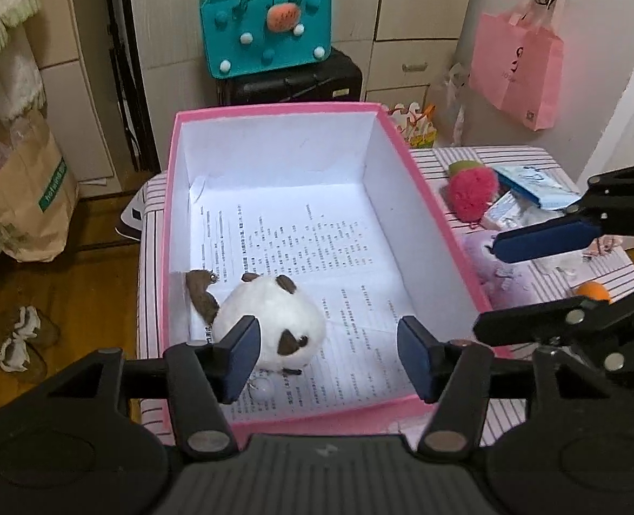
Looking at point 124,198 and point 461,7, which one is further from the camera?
point 124,198

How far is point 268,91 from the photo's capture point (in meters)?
0.89

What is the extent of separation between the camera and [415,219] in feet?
1.12

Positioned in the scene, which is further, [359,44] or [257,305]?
[359,44]

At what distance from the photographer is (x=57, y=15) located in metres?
0.78

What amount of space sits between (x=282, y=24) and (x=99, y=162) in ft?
2.65

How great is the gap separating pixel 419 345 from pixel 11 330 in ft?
4.01

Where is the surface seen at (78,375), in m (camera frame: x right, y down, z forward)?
(-0.055, 0.028, 0.079)

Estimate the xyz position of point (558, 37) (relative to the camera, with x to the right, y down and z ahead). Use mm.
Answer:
(619, -553, 786)

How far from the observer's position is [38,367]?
2.974 ft

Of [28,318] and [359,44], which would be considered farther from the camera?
[359,44]

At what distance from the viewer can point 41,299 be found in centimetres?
105.3

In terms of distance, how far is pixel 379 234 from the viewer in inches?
16.68

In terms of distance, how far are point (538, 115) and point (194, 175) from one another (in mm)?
908

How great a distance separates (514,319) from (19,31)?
46.73 inches

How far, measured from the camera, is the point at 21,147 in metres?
0.79

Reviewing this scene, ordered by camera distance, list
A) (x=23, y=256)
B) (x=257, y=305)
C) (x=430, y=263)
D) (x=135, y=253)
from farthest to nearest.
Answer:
(x=135, y=253) > (x=23, y=256) > (x=430, y=263) > (x=257, y=305)

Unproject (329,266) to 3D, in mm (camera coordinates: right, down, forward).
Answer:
(13, 8, 394)

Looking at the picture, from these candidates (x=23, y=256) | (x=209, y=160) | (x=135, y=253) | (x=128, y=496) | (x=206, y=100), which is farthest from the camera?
(x=135, y=253)

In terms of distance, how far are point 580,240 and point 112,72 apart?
1.37 meters

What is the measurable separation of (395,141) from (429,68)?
1121mm

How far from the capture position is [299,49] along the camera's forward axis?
2.826 feet

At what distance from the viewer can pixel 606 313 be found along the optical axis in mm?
120
